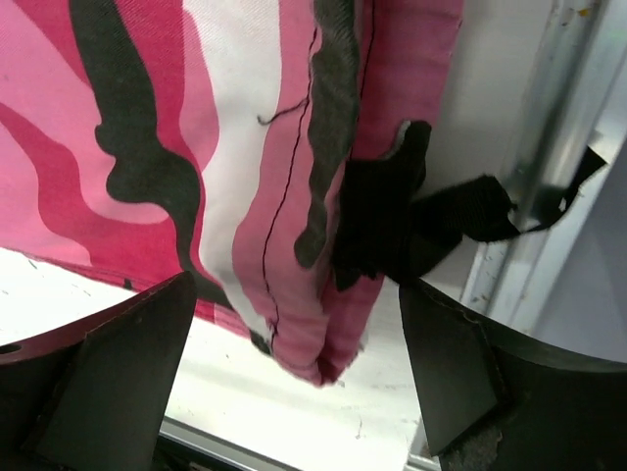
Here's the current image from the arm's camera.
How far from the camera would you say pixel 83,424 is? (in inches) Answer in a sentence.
Pixel 83,424 has a depth from the camera of 3.1 inches.

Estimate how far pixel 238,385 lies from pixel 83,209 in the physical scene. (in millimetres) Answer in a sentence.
Pixel 238,385 lies at a distance from pixel 83,209 of about 147 millimetres.

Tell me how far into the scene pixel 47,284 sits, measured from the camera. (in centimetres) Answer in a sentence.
Pixel 47,284 lies at roughly 27.2 centimetres from the camera.

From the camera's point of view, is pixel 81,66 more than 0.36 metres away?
no

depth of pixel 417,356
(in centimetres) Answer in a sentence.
In camera coordinates, pixel 417,356 has a depth of 12.7 centimetres.

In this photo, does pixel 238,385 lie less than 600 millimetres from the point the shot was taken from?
yes

